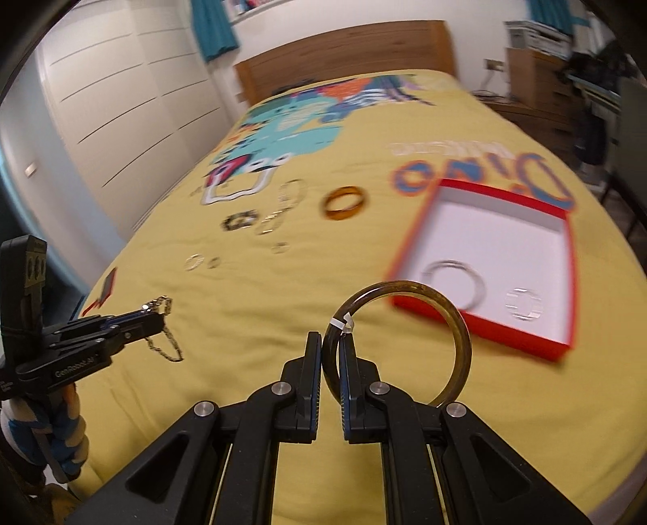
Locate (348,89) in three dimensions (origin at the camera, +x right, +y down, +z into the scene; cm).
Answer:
(10.6, -102.8, 108.8)

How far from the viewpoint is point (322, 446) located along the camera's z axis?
178 millimetres

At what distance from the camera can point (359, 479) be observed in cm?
15.0

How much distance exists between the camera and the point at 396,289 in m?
0.122

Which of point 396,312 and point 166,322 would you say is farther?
point 166,322

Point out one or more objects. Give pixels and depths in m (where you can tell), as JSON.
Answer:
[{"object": "watch", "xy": [168, 305]}, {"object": "dark brown bangle", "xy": [457, 323]}, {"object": "red box", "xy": [404, 263], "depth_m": 0.267}, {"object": "red phone", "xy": [105, 289]}]

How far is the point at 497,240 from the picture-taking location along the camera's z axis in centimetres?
26.9

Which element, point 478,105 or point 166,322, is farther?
point 478,105

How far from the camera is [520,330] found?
0.530ft

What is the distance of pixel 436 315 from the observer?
22.8cm

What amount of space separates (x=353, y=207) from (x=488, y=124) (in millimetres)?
595

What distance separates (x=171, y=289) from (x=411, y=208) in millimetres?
435

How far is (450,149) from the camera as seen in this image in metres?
0.442

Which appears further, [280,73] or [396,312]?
[280,73]

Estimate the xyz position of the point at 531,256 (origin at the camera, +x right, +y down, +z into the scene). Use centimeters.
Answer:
(25.3, -2.5, 23.5)

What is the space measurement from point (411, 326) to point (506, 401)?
0.123 m

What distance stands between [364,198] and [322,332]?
9.22 inches

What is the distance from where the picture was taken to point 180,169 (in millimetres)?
1304
